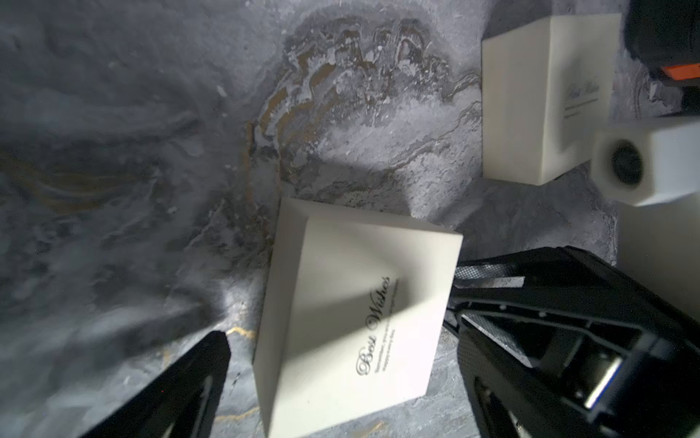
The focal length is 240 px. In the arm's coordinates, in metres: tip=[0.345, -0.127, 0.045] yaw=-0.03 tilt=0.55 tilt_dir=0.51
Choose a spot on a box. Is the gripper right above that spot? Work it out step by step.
Box: pixel (548, 64)
Where the gripper would land: (345, 345)
Offset right in the image ≈ 0.114 m
Offset up in the image ≈ 0.109 m
Image right, in the arm's axes = (cos(yaw), sin(yaw)) = (cos(-0.03), sin(-0.03)) = (1.000, -0.030)
Image up, in the arm's axes = (-sin(yaw), cos(yaw)) = (0.030, 1.000)
Move = offset right × image right + offset up × image up = 0.114 × (1.000, -0.030) + 0.109 × (0.030, 1.000) = (0.117, 0.106) m
Target = tip + move = (0.345, -0.127) + (0.117, 0.106) = (0.462, -0.021) m
Distance to move = √(0.117² + 0.106²) = 0.158 m
Lined up (within 0.02 m)? 0.158 ≥ 0.02, so no
